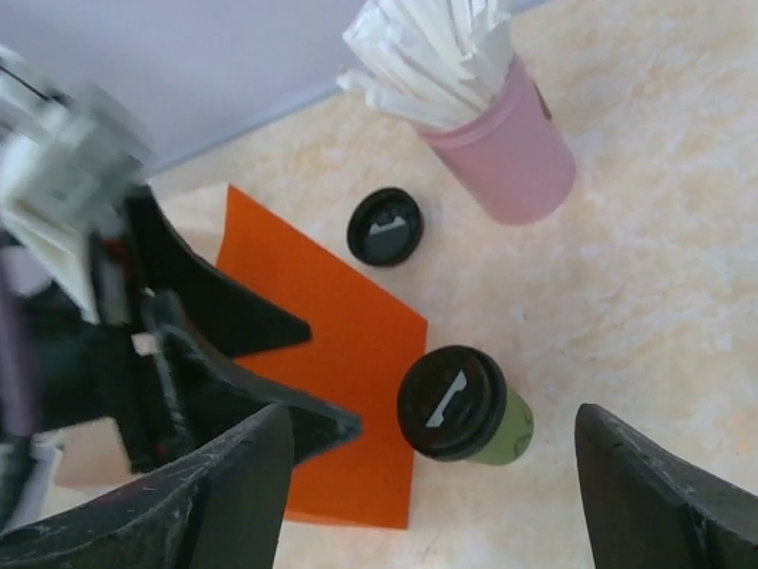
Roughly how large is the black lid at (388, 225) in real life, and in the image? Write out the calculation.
Real size ≈ 9.4 cm
Edge pixels: (356, 257), (414, 200)
Size in pixels = √((414 - 356)² + (257 - 200)²) = 81 px
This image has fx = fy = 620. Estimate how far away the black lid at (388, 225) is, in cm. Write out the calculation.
Distance = focal length · real size / size in pixels = 620 · 9.4 / 81 = 72.0 cm
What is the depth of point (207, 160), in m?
0.97
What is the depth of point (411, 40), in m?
0.51
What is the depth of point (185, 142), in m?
1.00
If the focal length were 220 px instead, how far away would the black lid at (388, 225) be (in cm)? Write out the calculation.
Distance = focal length · real size / size in pixels = 220 · 9.4 / 81 = 25.5 cm
